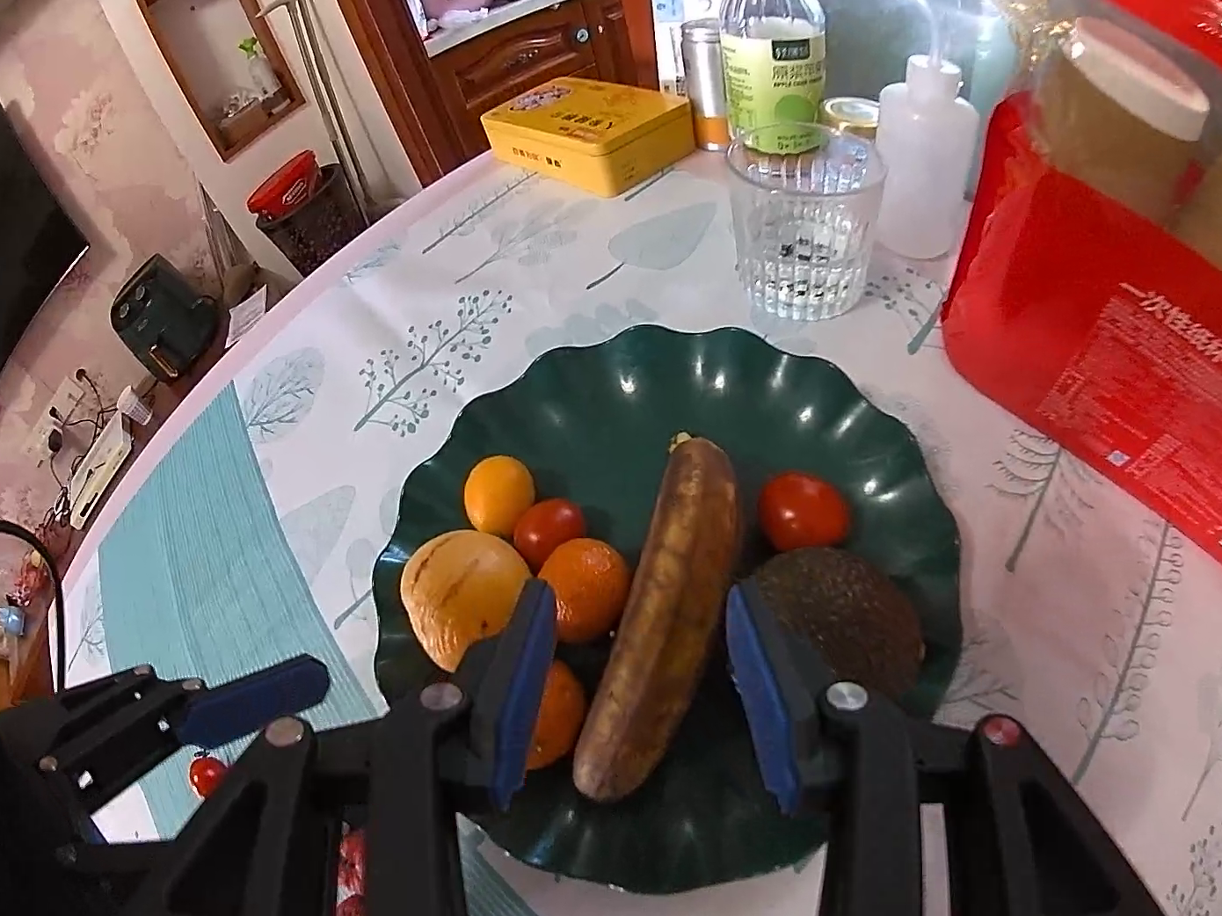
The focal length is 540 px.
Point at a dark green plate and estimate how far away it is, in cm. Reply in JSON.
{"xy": [592, 418], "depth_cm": 25.7}
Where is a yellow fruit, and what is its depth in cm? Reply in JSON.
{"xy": [461, 585], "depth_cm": 17.6}
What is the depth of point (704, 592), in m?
0.165
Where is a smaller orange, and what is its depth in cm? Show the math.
Pixel: (587, 577)
Edges: (573, 540), (603, 634)
Size in the image = √((603 - 573)² + (634 - 540)²) = 99 px
Actual size ≈ 3.6 cm
Depth = focal length · actual size / size in the image = 540 · 3.6 / 99 = 19.6 cm
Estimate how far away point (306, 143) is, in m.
1.045
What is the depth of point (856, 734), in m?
0.068
